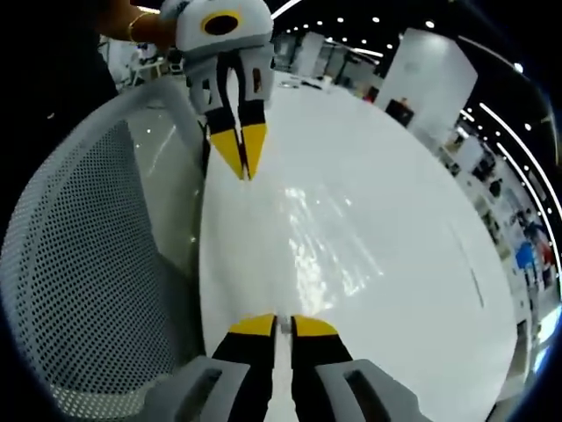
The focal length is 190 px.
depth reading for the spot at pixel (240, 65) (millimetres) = 119
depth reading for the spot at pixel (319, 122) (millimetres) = 484
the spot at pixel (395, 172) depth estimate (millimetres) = 420
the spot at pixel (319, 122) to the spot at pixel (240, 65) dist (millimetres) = 422
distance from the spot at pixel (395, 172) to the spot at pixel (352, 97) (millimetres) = 1053
